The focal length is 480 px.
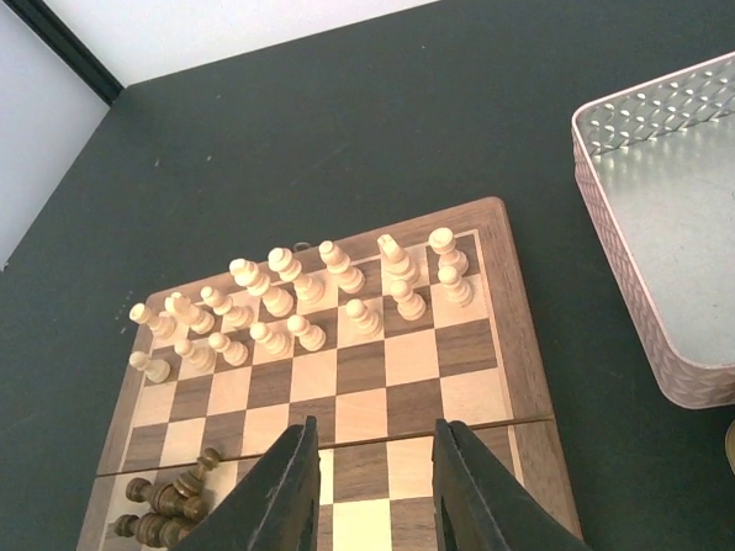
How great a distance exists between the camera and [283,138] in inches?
18.99

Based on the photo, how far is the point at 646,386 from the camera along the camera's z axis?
0.24 metres

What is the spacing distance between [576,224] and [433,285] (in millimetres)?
99

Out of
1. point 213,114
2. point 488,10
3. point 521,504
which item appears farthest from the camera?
point 213,114

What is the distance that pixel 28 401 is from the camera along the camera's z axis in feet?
1.39

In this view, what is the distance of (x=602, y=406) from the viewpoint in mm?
241

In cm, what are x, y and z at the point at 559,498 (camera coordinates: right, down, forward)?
(8.2, 9.6, 20.5)

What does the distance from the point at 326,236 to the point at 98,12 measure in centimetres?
56.1

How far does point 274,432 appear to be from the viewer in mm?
278

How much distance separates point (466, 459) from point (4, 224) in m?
0.77

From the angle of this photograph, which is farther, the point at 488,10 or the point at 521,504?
the point at 488,10

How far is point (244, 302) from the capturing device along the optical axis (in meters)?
0.35

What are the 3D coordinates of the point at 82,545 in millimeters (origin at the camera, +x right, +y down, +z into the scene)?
(-175, 166, 288)

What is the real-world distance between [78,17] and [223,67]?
0.25 m

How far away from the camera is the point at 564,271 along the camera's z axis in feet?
0.95

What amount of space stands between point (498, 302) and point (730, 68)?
185 mm

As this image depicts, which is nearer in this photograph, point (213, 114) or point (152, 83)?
point (213, 114)

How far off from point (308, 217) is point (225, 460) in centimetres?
20.2

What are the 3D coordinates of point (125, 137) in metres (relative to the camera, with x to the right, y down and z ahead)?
(-0.324, -0.184, 0.638)

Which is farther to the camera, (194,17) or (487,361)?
(194,17)

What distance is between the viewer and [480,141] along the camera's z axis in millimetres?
373

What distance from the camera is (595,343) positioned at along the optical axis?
259 millimetres

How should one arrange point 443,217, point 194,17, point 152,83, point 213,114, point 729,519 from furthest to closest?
point 152,83 > point 194,17 > point 213,114 > point 443,217 > point 729,519
